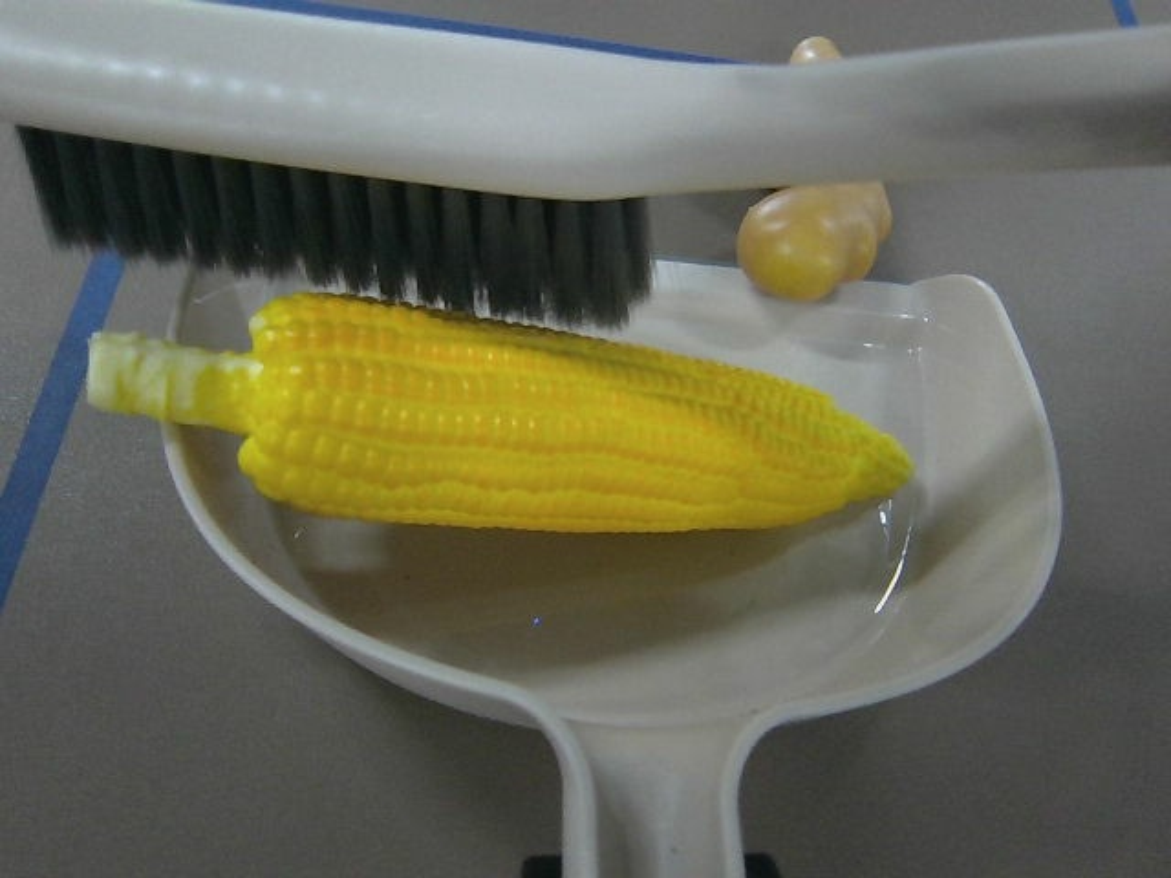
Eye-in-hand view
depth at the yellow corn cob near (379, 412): 6.8 in
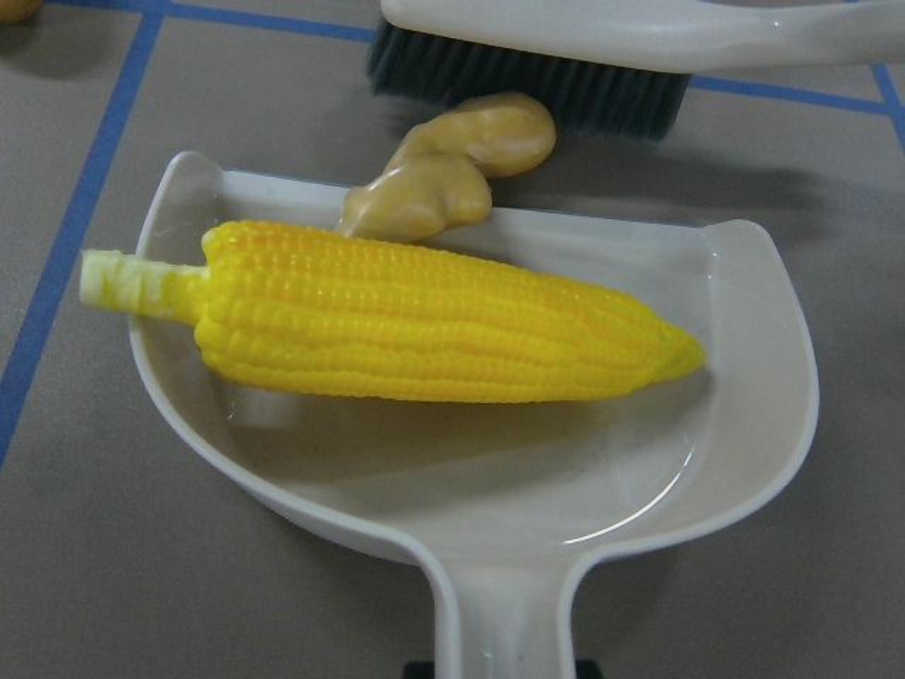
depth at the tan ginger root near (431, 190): 9.7 in
